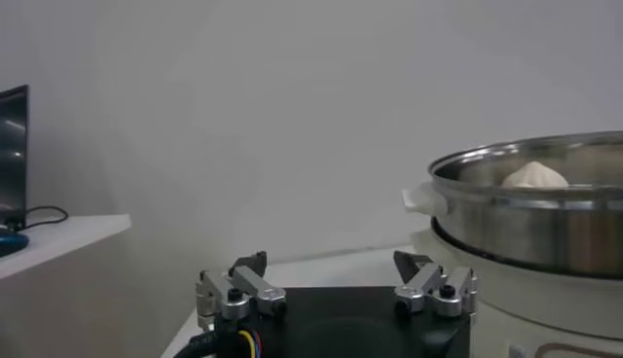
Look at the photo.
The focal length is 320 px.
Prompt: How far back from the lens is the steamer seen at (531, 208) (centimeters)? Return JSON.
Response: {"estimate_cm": 26}

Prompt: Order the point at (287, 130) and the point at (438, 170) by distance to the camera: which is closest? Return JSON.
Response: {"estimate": "point at (438, 170)"}

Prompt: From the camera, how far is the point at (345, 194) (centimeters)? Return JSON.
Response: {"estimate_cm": 70}

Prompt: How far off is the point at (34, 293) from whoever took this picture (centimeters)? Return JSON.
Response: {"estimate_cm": 79}

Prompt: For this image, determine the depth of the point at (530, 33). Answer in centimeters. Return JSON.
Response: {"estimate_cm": 61}

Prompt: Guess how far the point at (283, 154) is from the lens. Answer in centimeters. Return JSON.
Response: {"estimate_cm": 69}

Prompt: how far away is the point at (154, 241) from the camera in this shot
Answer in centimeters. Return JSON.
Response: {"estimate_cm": 74}

